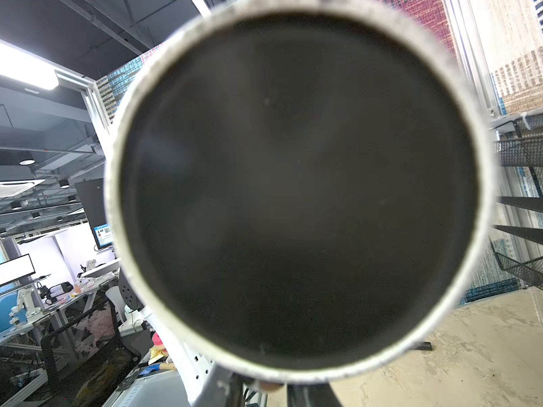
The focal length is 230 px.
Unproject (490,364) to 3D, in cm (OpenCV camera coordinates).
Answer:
(42.0, 28.8, 45.0)

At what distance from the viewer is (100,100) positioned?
0.717 metres

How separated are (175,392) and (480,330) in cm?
80.3

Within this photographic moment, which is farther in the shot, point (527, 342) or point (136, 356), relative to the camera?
point (527, 342)

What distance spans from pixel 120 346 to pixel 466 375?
618mm

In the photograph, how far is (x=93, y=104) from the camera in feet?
2.324

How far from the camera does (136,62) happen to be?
0.688 meters

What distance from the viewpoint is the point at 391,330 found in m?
0.075

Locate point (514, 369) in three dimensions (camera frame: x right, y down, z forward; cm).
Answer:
(43.9, 28.2, 42.7)

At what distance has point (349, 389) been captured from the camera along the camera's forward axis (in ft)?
1.646

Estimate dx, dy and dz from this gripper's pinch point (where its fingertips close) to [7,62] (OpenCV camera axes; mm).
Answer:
(-575, -338, 389)

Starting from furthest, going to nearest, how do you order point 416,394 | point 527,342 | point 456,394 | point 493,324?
point 493,324 → point 527,342 → point 416,394 → point 456,394

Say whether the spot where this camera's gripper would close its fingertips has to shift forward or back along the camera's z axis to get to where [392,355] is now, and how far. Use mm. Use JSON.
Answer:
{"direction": "back", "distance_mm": 23}

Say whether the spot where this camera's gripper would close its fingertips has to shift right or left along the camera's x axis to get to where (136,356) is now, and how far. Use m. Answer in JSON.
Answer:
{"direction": "left", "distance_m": 0.046}

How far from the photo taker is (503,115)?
0.561 metres

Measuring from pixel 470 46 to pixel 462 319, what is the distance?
62.3 centimetres

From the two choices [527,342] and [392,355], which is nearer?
[392,355]

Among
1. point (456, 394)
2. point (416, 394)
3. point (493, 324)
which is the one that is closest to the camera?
point (456, 394)

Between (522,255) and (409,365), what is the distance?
30.95 inches

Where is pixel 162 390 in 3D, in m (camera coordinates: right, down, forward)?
(-0.335, 0.538, 0.700)

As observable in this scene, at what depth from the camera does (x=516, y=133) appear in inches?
20.21

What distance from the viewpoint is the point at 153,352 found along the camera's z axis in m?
0.913

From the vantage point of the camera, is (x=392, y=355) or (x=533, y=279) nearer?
(x=392, y=355)

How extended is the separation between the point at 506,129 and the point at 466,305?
1.341ft

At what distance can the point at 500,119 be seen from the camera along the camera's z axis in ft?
1.774

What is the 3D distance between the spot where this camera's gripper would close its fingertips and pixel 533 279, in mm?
647

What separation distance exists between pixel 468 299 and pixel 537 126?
450 mm
